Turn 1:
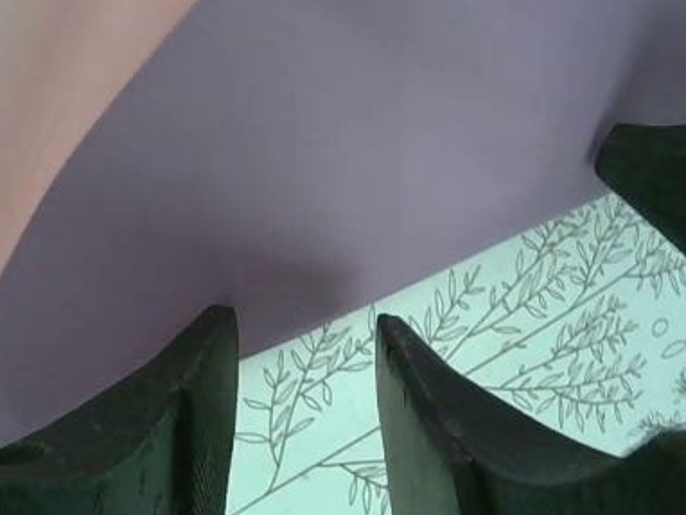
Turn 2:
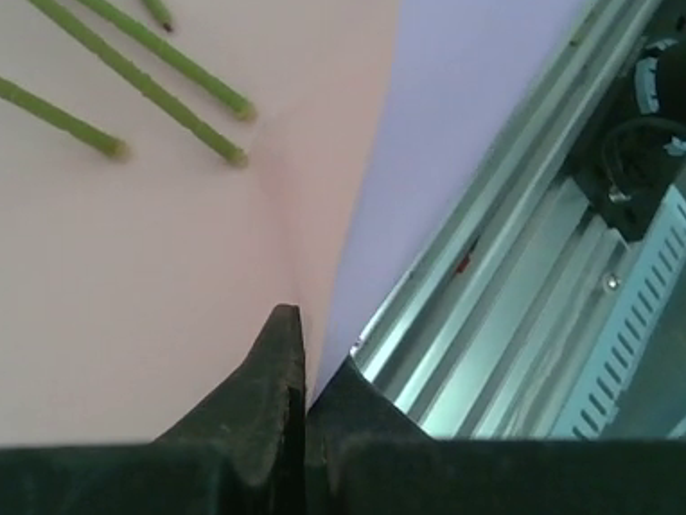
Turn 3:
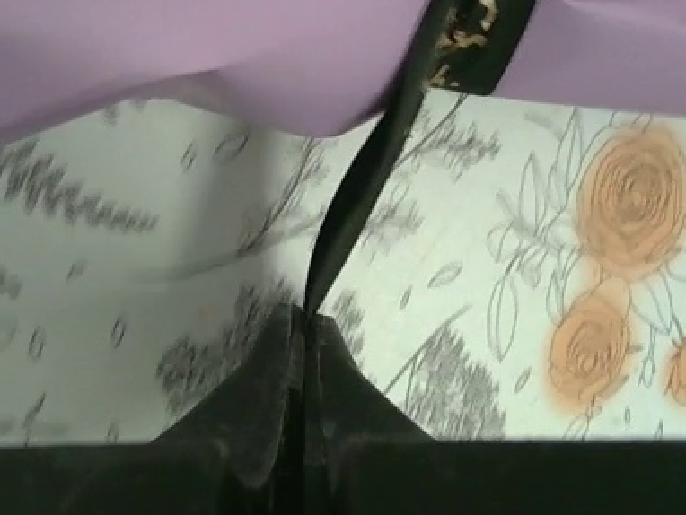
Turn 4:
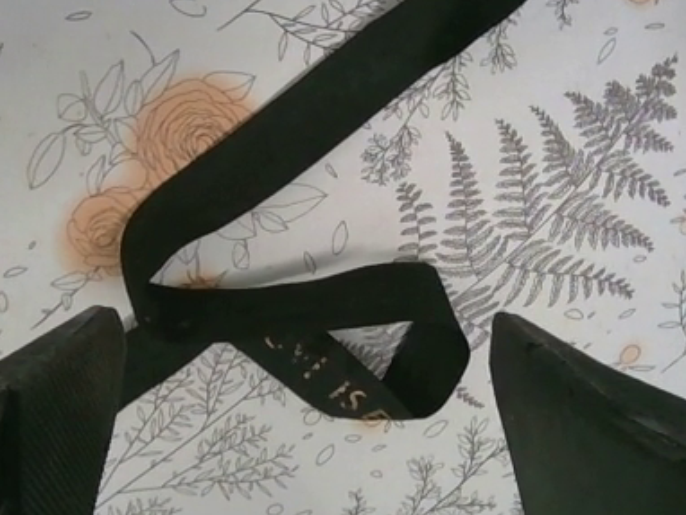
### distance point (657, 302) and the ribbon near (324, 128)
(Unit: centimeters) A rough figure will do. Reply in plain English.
About 15 cm apart.

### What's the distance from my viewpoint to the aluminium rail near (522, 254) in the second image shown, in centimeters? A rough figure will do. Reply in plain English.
About 38 cm.

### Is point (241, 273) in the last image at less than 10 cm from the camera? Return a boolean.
False

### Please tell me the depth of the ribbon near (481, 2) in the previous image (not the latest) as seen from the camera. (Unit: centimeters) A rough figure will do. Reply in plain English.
The depth is 12 cm.

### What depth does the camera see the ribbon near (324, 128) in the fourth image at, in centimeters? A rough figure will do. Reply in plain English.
23 cm.

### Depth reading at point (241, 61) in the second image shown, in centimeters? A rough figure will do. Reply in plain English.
The camera is 29 cm from point (241, 61) in the second image shown.

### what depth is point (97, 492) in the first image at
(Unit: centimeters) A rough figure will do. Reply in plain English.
It's roughly 6 cm from the lens.

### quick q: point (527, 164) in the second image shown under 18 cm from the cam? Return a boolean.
False

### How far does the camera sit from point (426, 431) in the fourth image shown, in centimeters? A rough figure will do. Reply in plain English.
Point (426, 431) in the fourth image shown sits about 29 cm away.

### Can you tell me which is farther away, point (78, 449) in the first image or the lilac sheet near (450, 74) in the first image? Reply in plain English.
the lilac sheet near (450, 74) in the first image

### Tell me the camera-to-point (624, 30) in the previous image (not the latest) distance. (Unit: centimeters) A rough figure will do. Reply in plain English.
The depth is 14 cm.

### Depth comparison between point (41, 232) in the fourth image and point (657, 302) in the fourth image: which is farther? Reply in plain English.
Point (657, 302) in the fourth image.

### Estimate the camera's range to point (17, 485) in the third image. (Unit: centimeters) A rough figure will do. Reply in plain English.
Maybe 3 cm.

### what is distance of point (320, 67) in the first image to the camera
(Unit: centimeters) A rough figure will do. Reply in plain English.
That's 16 cm.

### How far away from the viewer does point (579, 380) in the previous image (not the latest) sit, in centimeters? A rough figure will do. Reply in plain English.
Point (579, 380) in the previous image (not the latest) sits about 19 cm away.

